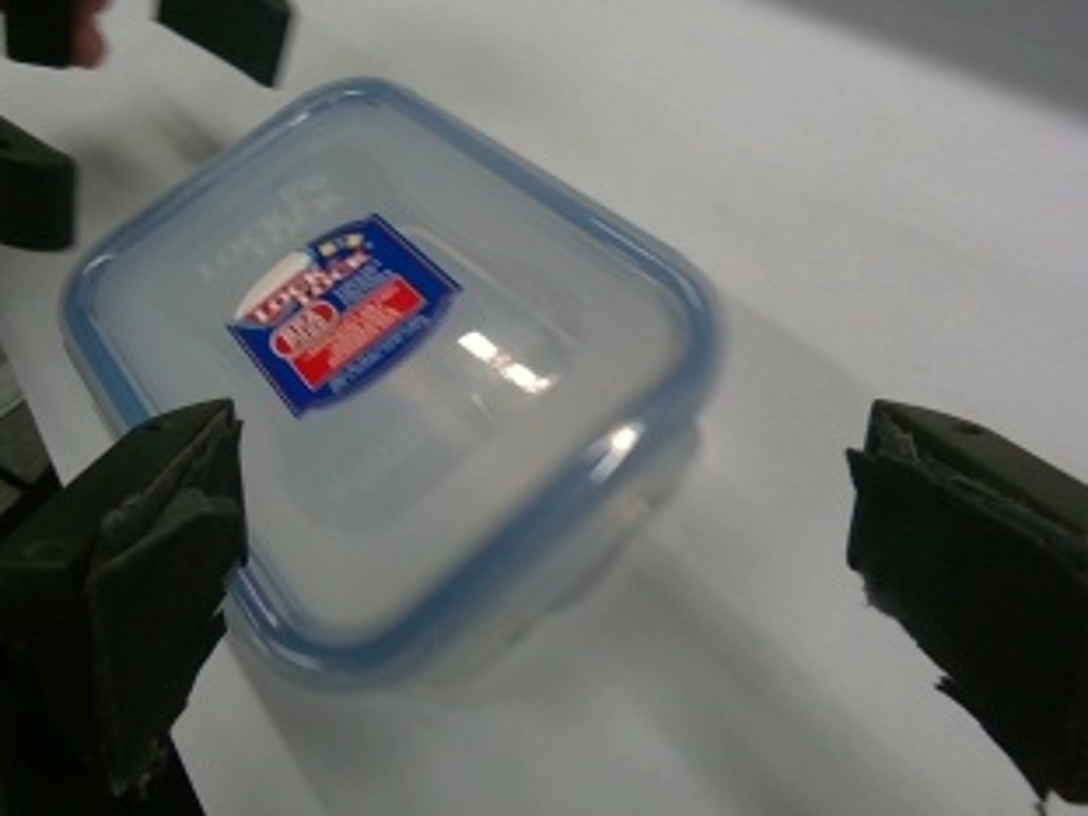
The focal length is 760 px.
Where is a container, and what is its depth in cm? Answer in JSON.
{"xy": [390, 358], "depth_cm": 13.2}
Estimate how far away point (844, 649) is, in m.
0.14
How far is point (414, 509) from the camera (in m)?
0.12
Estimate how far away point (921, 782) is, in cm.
12.7
